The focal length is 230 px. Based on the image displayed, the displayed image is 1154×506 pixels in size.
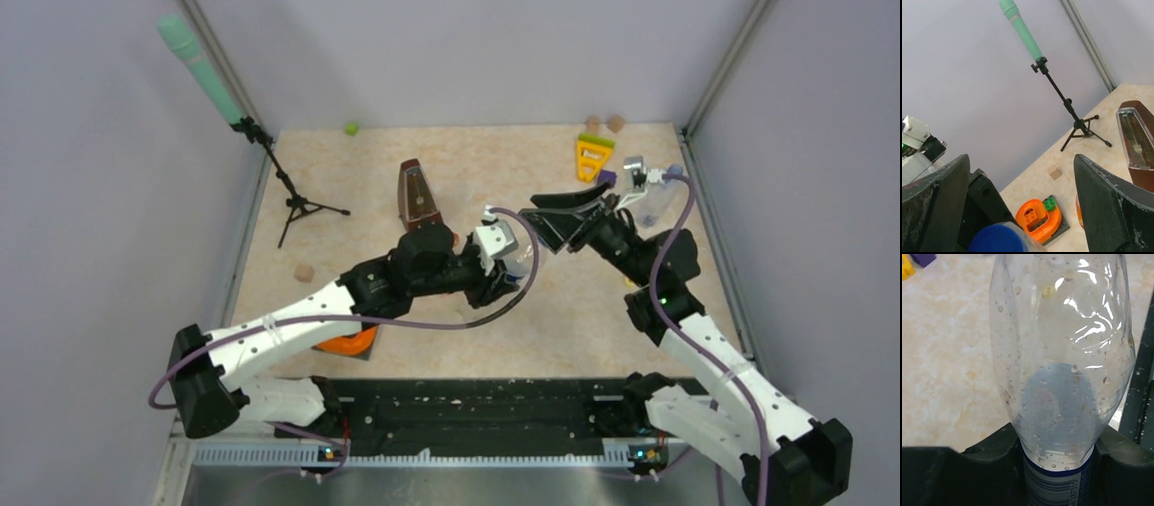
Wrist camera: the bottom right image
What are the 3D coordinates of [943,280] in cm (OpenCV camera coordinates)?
(-17.6, -21.2, 50.7)

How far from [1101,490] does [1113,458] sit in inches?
0.93

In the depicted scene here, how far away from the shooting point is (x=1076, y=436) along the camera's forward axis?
78mm

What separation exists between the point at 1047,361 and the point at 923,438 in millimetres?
373

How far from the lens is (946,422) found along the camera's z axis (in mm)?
400

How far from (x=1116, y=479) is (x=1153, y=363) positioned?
0.42 metres

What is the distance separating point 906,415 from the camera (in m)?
0.41

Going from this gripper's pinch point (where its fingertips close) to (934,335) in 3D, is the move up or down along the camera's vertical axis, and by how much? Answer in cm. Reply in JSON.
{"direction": "up", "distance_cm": 10.5}

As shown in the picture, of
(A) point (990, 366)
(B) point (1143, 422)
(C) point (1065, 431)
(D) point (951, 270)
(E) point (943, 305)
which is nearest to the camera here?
(C) point (1065, 431)

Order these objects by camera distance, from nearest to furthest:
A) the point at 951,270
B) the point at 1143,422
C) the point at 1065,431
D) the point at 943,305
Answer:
the point at 1065,431 < the point at 1143,422 < the point at 943,305 < the point at 951,270

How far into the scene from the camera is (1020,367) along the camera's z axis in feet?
0.27

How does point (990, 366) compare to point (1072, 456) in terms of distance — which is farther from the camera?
point (990, 366)

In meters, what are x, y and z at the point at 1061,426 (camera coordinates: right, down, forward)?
(0.012, 0.016, 0.078)

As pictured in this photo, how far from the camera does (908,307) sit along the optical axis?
0.49 metres

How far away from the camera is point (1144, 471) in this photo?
0.04 m

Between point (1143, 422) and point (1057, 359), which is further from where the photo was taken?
point (1143, 422)

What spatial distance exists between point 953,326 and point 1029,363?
42.1 centimetres

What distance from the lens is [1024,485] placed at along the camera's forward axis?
0.10m

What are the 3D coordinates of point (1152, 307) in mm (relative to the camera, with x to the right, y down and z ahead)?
(267, -156, 456)

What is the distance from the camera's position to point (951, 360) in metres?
0.44

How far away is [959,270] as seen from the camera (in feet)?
1.68

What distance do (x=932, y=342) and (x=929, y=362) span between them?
0.132ft

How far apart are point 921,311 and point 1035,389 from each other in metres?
0.47

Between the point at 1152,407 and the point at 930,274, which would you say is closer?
the point at 1152,407

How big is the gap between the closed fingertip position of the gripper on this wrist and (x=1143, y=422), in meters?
0.29

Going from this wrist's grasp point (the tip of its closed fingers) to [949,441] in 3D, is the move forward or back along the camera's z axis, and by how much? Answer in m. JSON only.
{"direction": "forward", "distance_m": 0.240}

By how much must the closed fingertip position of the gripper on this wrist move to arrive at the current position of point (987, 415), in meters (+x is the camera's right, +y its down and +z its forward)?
(-0.088, 0.041, 0.250)
